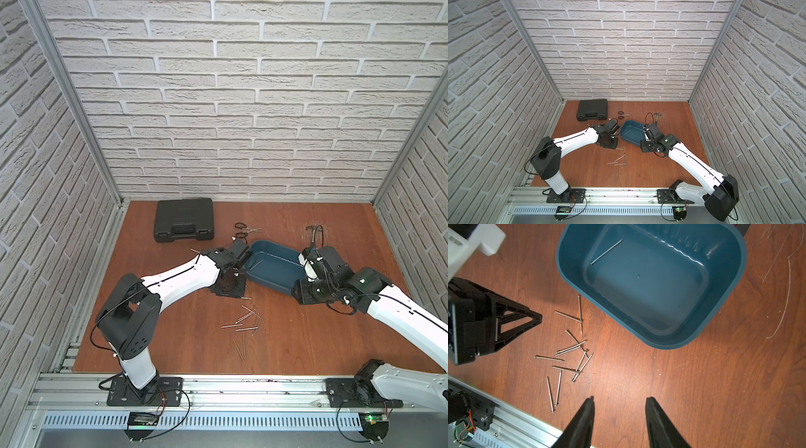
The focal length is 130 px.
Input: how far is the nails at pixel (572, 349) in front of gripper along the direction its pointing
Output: 158 millimeters
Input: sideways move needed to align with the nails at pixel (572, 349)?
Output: left: 106 millimeters
